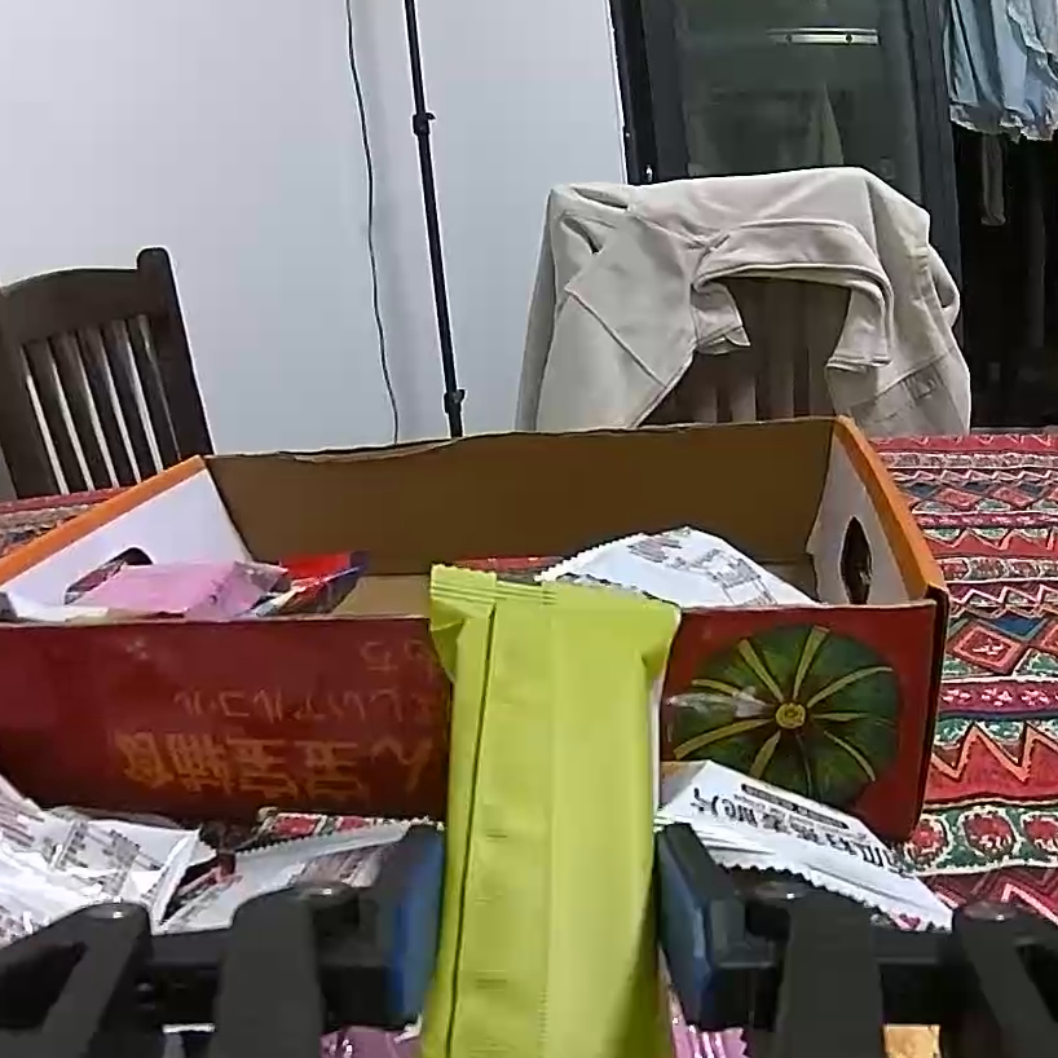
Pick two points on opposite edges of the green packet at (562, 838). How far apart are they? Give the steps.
True span ≈ 2.8 cm
Edge pixels: (446, 838), (652, 838)
Span in pixels = 652 - 446 = 206 px
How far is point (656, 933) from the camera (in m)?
0.120
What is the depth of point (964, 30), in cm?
203.0
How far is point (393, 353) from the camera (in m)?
1.849
